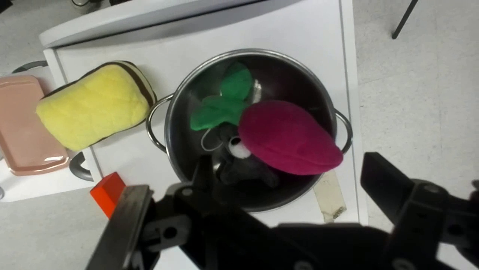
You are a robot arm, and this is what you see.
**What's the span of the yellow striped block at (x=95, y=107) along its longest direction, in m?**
0.082 m

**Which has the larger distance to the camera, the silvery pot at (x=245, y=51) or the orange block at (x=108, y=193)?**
the orange block

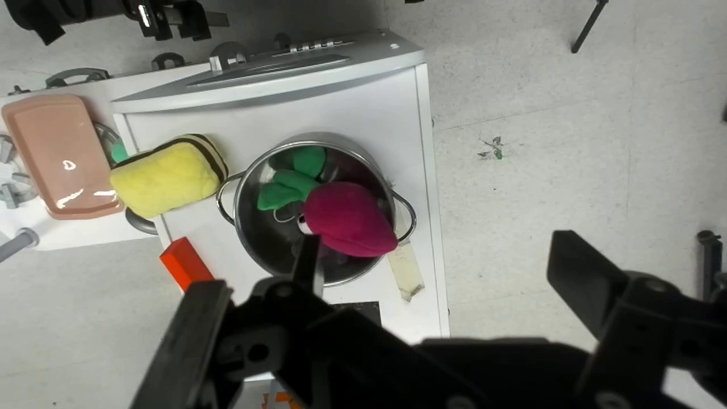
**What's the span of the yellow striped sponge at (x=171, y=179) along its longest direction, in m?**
0.083 m

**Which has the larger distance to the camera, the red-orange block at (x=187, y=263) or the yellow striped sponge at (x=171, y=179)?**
the red-orange block

